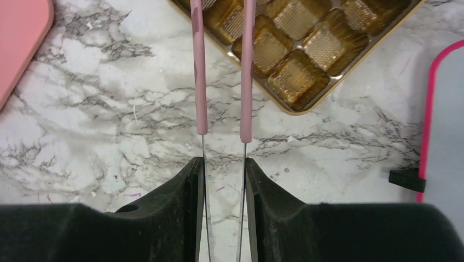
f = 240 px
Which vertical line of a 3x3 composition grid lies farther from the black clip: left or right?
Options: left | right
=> left
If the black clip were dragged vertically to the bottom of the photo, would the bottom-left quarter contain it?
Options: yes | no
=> no
